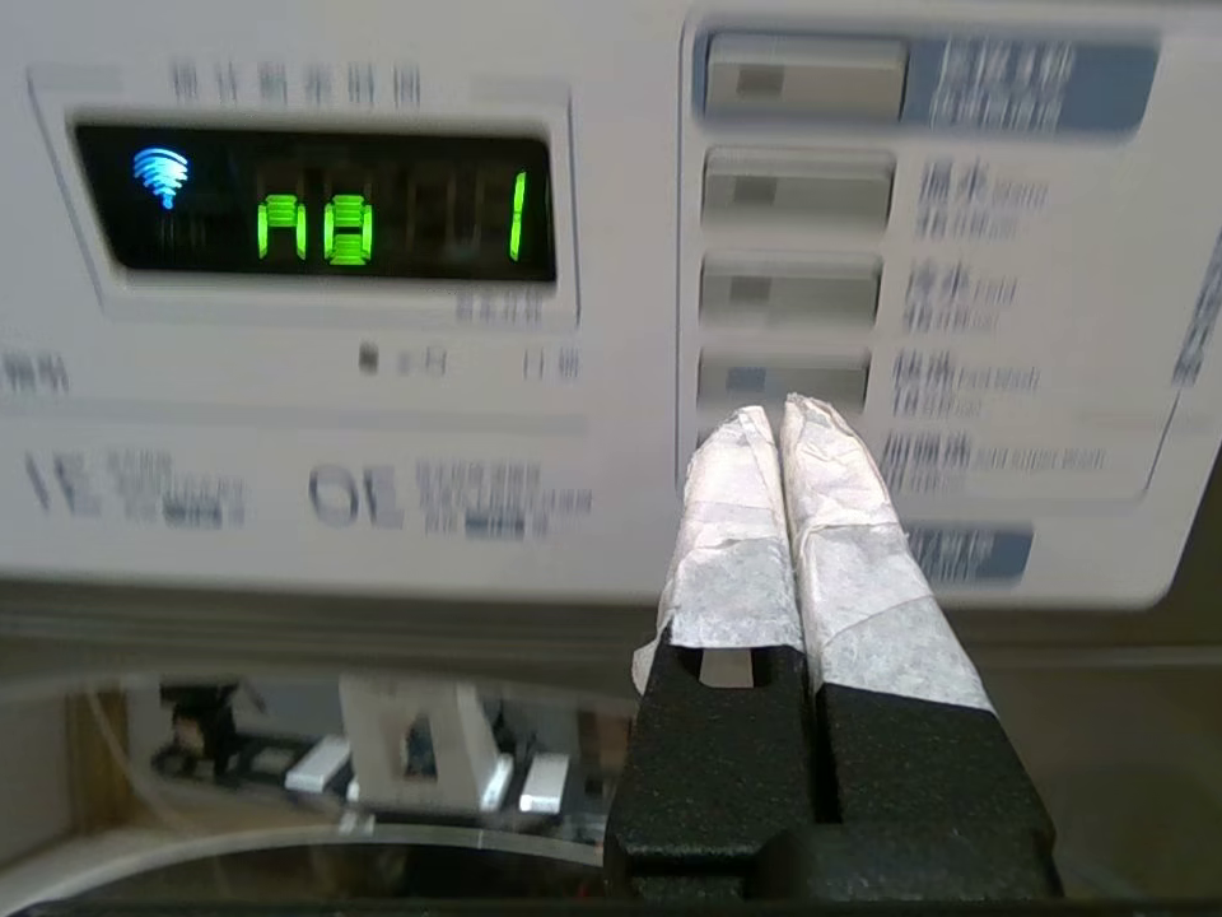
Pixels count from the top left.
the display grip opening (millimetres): 23
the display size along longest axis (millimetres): 74
